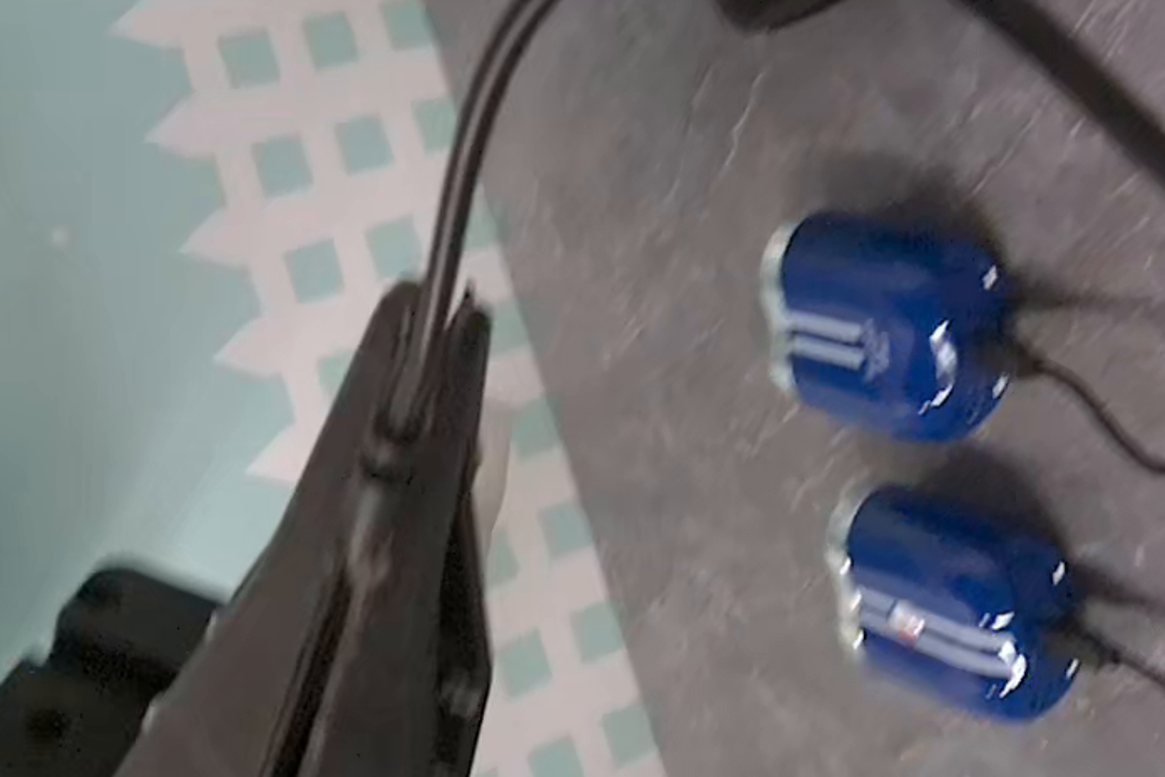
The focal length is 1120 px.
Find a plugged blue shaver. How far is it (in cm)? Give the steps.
Position in the image: (951, 588)
Edges: (923, 692), (991, 519)
Apparent span = √((991 - 923)² + (692 - 519)²) = 186 px
Real span ≈ 5.0 cm
Depth = focal length × real span / apparent span = 1120 × 5.0 / 186 = 30.1 cm
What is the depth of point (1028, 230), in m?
0.279
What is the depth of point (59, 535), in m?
0.596
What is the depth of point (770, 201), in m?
0.371
